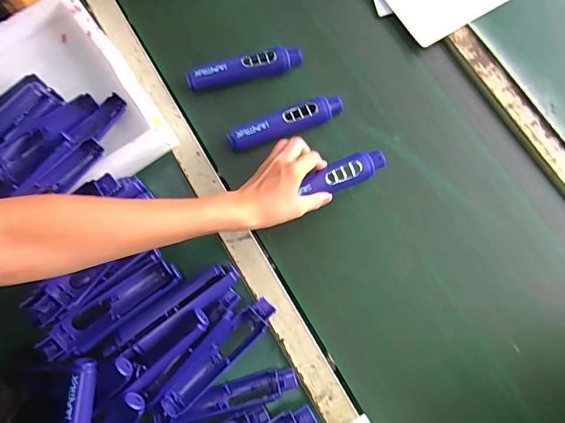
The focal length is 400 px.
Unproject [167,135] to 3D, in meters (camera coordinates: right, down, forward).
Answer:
(-0.160, -0.106, 0.564)

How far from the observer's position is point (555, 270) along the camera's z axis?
56.2 cm

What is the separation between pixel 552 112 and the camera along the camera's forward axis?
597mm

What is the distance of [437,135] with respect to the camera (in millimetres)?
631

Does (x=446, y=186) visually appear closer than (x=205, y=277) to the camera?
No

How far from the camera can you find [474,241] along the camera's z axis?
55.8 centimetres

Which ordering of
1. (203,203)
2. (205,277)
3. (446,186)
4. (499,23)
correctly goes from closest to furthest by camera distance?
(203,203), (205,277), (446,186), (499,23)

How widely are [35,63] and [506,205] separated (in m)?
0.734

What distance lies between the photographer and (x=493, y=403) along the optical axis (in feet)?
1.689

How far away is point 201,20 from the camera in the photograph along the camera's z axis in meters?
0.775

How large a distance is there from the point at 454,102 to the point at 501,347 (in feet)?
1.175

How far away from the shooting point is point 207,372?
1.680ft

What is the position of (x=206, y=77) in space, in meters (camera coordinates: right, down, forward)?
(-0.112, -0.197, 0.595)

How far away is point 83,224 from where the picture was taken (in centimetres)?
35.8

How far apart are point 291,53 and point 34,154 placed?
1.265 ft

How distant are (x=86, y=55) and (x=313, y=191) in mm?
414

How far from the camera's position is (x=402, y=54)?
2.092 feet

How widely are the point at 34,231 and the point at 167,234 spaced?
11.5 centimetres

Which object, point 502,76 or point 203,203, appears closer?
point 203,203

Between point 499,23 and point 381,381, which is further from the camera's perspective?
point 499,23

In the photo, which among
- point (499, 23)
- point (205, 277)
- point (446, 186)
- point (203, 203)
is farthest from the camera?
point (499, 23)

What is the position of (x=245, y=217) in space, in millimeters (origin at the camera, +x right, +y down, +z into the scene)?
(-40, 7, 447)

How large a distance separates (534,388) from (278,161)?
436 millimetres
